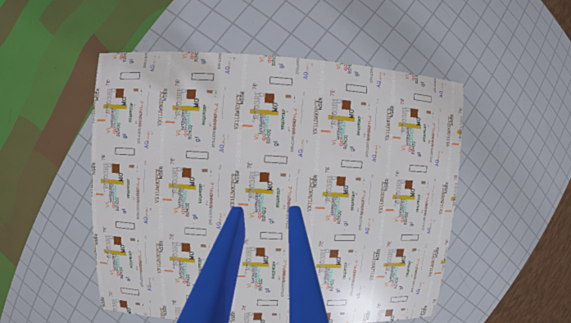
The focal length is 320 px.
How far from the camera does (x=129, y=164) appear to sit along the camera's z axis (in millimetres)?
222

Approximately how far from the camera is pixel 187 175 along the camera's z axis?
0.744 feet

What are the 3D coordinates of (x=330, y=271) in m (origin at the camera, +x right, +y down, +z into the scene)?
(0.035, 0.086, 0.242)

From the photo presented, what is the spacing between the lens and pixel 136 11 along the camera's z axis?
216mm

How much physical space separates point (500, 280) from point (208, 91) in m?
0.323

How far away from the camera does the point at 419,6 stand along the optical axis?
0.771 ft

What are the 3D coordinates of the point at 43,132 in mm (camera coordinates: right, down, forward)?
(-199, -26, 214)

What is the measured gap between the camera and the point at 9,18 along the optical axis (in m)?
0.201

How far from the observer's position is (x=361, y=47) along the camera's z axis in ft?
0.764

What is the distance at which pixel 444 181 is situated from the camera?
246 millimetres

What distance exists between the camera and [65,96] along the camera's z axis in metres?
0.214

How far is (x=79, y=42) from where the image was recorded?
21.2 cm

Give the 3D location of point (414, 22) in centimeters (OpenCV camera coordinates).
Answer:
(10.5, -11.5, 23.5)

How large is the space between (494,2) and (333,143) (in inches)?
8.57
